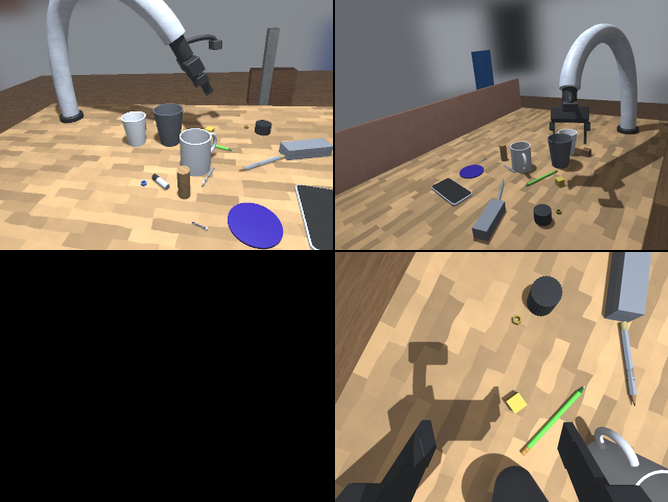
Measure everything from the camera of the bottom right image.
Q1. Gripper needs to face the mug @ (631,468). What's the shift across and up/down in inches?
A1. right 5.7 inches, down 3.4 inches

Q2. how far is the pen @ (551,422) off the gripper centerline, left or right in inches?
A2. right 3.1 inches

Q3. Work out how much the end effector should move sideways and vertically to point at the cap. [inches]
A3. right 2.6 inches, up 3.4 inches

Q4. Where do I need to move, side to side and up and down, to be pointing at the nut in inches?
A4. right 1.2 inches, up 2.2 inches

